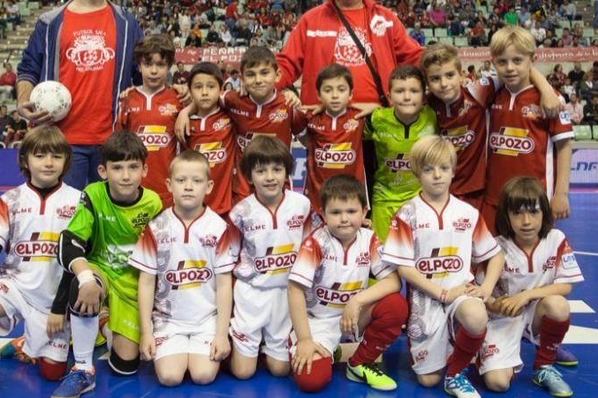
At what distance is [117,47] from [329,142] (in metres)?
1.55

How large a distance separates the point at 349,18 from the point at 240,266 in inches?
80.8

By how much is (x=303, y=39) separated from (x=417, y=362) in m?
2.49

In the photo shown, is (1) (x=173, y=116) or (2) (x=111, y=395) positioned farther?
(1) (x=173, y=116)

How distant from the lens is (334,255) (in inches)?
145

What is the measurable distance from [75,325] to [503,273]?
7.58 feet

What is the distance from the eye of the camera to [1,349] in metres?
4.12

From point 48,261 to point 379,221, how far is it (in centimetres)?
205

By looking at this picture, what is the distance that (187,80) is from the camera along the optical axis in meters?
4.70

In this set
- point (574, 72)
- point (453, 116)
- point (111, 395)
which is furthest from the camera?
point (574, 72)

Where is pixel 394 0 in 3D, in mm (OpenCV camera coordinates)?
(3579, -7462, 25285)

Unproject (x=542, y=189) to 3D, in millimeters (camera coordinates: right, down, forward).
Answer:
(1346, -54, 3745)

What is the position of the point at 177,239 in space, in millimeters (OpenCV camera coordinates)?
(-674, 224, 3726)

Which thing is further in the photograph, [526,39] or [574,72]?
[574,72]

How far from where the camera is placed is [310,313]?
378cm

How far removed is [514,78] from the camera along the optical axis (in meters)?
3.97

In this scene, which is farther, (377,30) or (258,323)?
(377,30)

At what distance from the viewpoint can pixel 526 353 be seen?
419 cm

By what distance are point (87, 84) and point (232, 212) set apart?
139 cm

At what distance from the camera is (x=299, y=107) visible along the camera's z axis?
4.40 m

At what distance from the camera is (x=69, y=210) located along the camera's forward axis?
3796 millimetres

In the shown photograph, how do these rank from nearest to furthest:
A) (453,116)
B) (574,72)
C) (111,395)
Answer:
1. (111,395)
2. (453,116)
3. (574,72)

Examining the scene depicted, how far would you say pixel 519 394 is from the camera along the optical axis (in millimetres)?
3471
